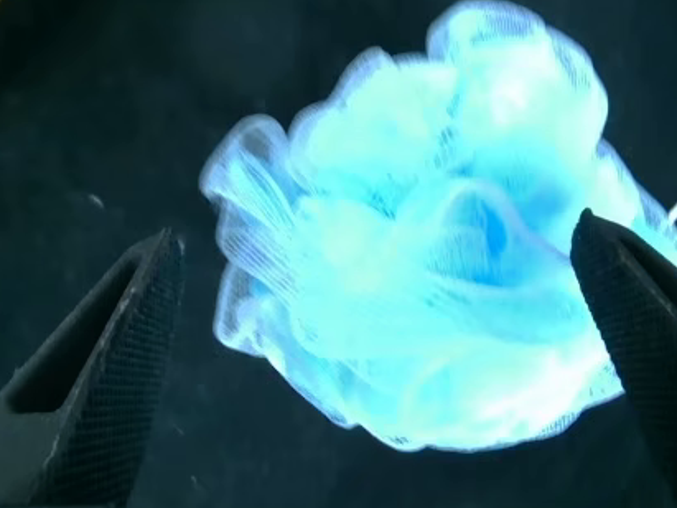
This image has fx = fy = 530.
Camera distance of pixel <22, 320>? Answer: 0.205 m.
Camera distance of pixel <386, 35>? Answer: 0.226 m.
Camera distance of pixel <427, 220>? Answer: 0.127 m.
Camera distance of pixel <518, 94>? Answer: 0.136 m.
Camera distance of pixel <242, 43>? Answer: 0.215 m.
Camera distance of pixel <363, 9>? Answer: 0.224 m.
